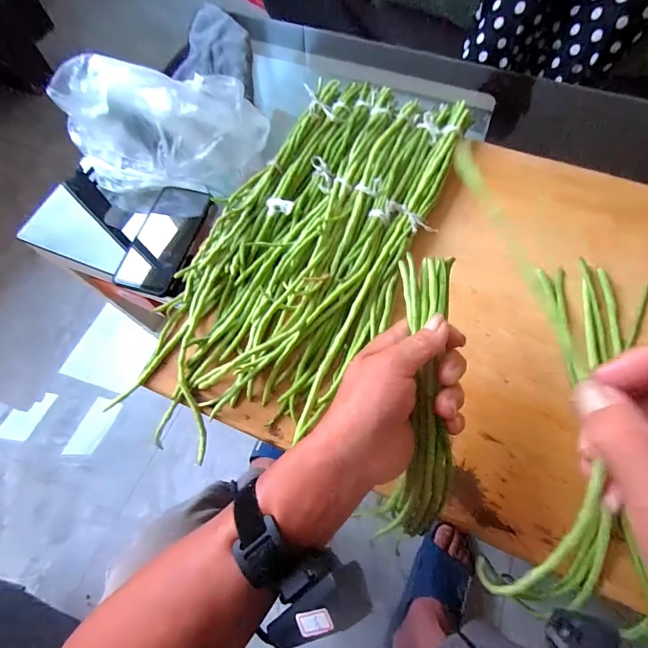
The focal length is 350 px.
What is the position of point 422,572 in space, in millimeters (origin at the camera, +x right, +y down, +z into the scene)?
(196, 494, 698)

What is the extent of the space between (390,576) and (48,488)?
760 mm

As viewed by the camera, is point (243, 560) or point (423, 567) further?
point (423, 567)

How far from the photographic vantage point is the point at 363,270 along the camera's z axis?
415 mm

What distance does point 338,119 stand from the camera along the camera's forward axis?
0.512 meters

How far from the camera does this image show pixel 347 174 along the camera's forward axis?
1.537 feet

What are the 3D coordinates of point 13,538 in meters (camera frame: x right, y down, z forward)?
(-0.635, 0.438, 0.717)

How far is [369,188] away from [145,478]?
782mm

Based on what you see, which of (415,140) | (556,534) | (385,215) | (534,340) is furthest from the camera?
(415,140)

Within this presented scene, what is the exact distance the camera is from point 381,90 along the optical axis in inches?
20.62

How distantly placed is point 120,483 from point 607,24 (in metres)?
1.428

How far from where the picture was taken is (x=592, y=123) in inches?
30.16

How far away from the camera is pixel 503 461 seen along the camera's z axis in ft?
1.156

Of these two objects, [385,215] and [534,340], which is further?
[385,215]

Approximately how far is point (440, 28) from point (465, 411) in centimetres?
112.8

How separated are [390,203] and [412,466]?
308 mm

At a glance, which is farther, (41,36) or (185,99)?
(41,36)

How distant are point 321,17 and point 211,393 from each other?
1200 millimetres

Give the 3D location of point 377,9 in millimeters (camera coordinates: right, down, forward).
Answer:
(150, -878, 980)

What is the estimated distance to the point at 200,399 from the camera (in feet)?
1.275

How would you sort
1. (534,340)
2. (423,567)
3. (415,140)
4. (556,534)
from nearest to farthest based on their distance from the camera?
(556,534) < (534,340) < (415,140) < (423,567)

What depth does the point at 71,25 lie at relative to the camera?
4.450 feet

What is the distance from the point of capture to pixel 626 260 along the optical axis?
16.61 inches
